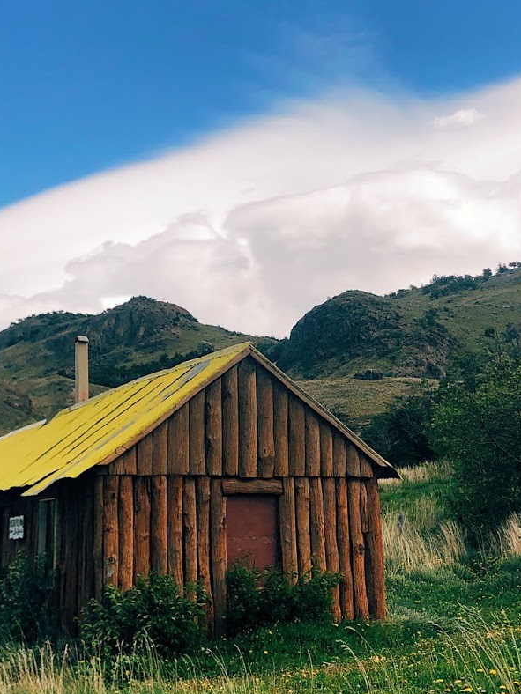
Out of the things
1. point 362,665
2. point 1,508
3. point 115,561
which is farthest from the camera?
point 1,508

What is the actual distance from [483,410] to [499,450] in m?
0.93

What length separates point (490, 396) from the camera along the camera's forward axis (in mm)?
21672

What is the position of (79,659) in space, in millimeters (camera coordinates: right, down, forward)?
(-2387, 4148, 13320)

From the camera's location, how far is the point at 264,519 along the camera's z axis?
15.6 m

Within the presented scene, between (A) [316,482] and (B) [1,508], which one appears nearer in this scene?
(A) [316,482]

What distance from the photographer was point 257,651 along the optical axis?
1383 cm

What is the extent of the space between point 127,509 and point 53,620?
2.50 m

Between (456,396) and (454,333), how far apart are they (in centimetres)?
5413

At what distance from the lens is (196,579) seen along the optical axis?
14728mm

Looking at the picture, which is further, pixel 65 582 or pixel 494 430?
pixel 494 430

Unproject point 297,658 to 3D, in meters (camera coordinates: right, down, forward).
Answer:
(0.51, 4.24, 13.53)

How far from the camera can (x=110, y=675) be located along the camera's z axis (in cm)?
1238

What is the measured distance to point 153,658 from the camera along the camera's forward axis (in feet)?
42.6

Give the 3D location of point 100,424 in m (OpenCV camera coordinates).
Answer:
(-2.91, 1.44, 18.26)

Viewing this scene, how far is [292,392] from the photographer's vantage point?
52.9 ft

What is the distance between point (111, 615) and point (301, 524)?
359 cm

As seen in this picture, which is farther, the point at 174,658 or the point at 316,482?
the point at 316,482

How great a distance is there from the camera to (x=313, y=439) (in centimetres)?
1622

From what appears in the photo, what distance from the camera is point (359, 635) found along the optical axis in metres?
14.5

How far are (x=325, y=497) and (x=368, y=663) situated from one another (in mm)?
4398

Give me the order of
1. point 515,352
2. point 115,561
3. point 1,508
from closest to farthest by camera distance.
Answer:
point 115,561, point 1,508, point 515,352

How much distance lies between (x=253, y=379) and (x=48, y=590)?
15.2ft
